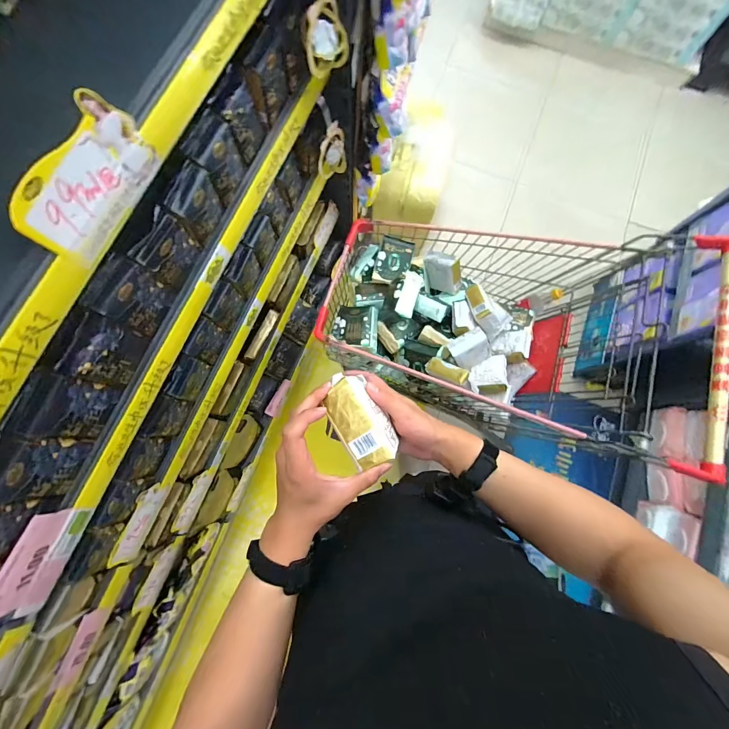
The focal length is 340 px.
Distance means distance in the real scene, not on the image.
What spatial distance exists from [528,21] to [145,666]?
2.961 m

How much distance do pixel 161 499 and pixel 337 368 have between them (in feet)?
2.753

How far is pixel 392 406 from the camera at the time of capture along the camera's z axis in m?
0.403

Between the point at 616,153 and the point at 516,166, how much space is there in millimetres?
491

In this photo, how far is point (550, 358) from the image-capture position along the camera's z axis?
917mm

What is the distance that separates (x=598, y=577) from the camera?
36.5 cm

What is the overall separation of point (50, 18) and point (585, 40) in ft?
6.911

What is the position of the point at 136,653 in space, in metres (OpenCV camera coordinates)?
(-0.618, 0.785, 0.935)

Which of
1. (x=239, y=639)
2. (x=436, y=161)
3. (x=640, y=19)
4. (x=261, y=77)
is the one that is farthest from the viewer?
(x=640, y=19)

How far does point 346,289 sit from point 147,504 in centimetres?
69.0

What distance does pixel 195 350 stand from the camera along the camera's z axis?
742 mm

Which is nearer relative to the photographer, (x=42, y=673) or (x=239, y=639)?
(x=239, y=639)

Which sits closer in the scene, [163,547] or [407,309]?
[407,309]

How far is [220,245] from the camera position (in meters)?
0.650

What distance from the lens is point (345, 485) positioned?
1.221ft

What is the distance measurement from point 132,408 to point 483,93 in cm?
234.7

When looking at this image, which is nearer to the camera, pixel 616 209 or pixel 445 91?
pixel 616 209

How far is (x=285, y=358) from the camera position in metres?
1.271

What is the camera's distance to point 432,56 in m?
1.911

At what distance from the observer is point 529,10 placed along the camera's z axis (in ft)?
5.285

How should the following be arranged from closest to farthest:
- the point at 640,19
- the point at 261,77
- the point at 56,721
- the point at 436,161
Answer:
the point at 261,77, the point at 56,721, the point at 436,161, the point at 640,19

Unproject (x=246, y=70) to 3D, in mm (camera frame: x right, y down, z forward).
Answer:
(-199, -497, 582)

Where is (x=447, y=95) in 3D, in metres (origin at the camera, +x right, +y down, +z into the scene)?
(0.484, -1.559, 1.999)
